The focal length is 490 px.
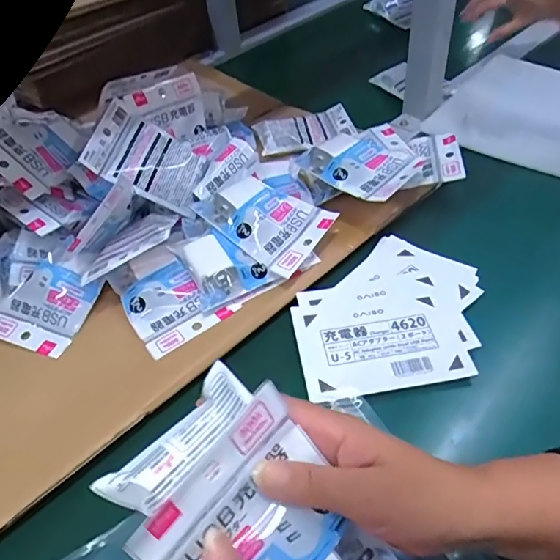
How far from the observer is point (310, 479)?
245 millimetres

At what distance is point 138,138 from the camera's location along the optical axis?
1.821ft

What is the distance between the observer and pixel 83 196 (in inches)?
22.37

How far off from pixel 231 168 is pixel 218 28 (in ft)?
1.78

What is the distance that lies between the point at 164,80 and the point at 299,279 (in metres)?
0.31

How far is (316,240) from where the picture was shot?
49.9cm

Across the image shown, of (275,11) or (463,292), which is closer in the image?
(463,292)

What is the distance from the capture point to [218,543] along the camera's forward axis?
9.21 inches

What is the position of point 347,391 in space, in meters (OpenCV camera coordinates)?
(0.057, 0.095, 0.416)

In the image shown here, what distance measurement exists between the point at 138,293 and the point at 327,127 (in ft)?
1.23

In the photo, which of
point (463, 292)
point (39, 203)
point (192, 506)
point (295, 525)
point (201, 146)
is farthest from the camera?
point (201, 146)

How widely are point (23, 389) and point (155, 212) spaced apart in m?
0.23

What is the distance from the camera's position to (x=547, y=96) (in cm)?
71.5

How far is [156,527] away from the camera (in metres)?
0.21

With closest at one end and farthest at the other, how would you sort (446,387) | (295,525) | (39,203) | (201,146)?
(295,525) < (446,387) < (39,203) < (201,146)

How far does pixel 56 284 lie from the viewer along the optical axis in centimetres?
49.7

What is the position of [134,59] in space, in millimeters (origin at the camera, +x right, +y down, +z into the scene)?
(-373, -564, 1243)

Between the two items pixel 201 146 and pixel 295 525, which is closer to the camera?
pixel 295 525

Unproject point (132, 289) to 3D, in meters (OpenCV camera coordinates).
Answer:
(-0.149, 0.010, 0.489)

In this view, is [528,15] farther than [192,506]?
Yes

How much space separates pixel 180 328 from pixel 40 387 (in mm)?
150

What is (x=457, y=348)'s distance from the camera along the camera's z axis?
439 millimetres

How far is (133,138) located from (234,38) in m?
0.54
